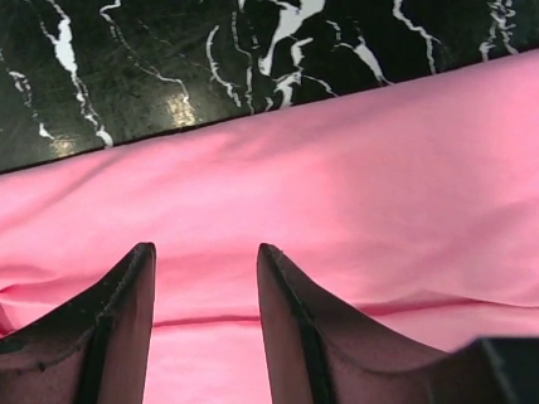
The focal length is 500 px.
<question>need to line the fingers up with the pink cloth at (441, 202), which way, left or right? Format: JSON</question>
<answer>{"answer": "right"}</answer>
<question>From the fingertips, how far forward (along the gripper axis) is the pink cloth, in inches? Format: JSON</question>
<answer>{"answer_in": 2.5}</answer>
